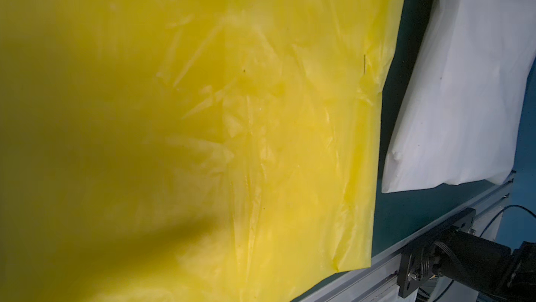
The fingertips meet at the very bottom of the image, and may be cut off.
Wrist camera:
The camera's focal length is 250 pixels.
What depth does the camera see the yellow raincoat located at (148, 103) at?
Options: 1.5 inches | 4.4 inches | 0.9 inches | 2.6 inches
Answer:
4.4 inches
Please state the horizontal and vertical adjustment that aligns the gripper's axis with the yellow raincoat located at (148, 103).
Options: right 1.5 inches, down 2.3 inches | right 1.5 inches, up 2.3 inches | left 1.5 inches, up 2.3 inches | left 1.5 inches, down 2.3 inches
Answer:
left 1.5 inches, up 2.3 inches
